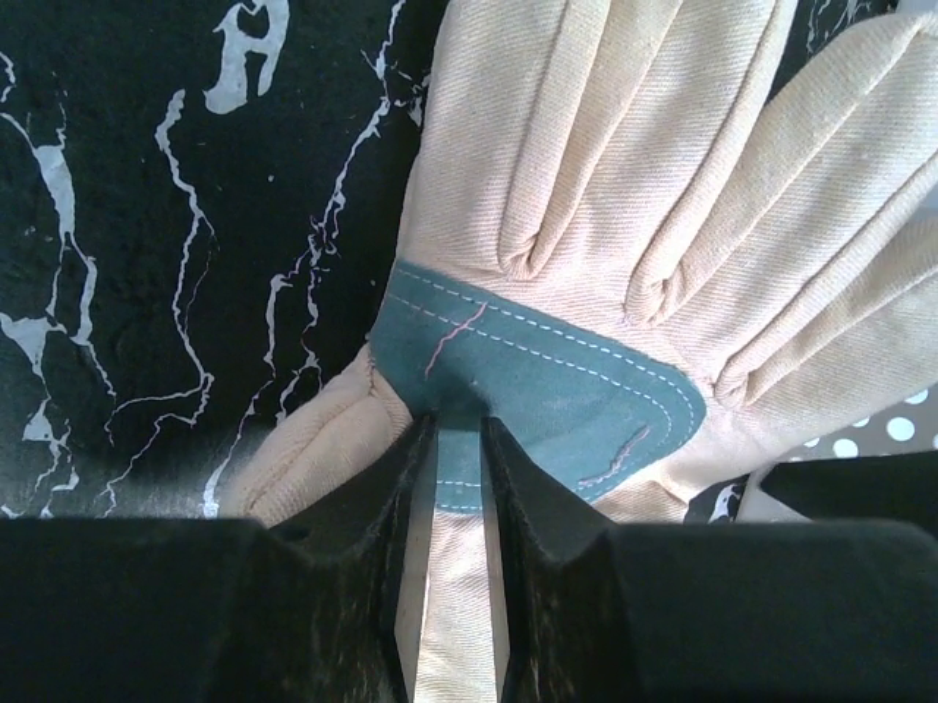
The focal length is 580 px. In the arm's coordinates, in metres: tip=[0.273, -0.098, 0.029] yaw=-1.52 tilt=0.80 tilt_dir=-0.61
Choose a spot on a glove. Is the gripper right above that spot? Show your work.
Glove: pixel (660, 271)
Spot straight below the gripper: (449, 424)
Error right in the image ≈ 0.059 m
Error up in the image ≈ 0.038 m
Image right, in the arm's axes = (cos(yaw), sin(yaw)) = (cos(-1.52), sin(-1.52)) = (0.051, -0.999)
Image up, in the arm's axes = (-sin(yaw), cos(yaw)) = (0.999, 0.051)
Move = error right × image right + error up × image up = 0.059 × (0.051, -0.999) + 0.038 × (0.999, 0.051) = (0.041, -0.057) m
Target = tip + move = (0.273, -0.098) + (0.041, -0.057) = (0.314, -0.155) m
Length of the move = √(0.041² + (-0.057)²) = 0.070 m
Lined up (within 0.02 m)? 0.070 ≥ 0.02, so no
